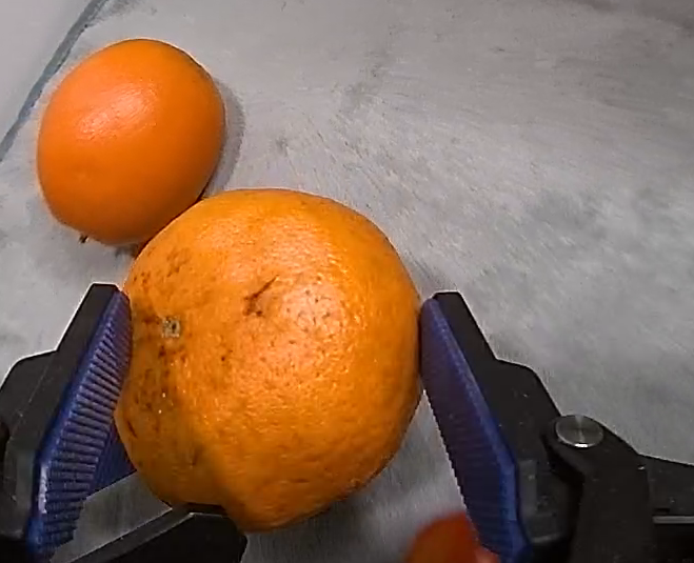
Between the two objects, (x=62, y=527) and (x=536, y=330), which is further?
(x=536, y=330)

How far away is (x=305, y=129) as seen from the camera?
226 millimetres

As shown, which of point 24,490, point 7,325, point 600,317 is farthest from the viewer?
point 7,325

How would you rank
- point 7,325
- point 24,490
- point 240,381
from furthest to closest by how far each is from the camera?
point 7,325 → point 240,381 → point 24,490

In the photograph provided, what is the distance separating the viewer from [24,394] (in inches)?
3.34

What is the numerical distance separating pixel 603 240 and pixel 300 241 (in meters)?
0.10

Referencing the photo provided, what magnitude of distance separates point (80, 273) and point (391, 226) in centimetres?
13.2

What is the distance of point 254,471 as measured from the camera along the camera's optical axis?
0.12 m

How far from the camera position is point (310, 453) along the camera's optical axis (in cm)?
11.7

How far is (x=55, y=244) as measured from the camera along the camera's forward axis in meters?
0.26

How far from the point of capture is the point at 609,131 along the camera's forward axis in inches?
7.11

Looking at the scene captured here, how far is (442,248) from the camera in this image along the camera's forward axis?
194mm

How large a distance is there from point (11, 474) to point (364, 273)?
0.07 meters

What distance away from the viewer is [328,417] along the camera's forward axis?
0.383 feet

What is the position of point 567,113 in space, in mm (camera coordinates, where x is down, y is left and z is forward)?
(-49, -69, 187)

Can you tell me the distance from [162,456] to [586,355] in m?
0.11

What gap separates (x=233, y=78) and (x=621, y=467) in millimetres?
217

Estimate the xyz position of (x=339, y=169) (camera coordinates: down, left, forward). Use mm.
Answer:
(-37, 2, 216)

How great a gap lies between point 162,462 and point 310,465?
0.096ft

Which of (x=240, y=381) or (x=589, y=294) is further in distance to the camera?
(x=589, y=294)

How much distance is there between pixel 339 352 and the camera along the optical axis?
0.12 metres

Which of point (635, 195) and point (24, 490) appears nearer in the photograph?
point (24, 490)

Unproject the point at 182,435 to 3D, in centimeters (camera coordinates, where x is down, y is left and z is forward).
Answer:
(3.0, 3.0, 11.8)
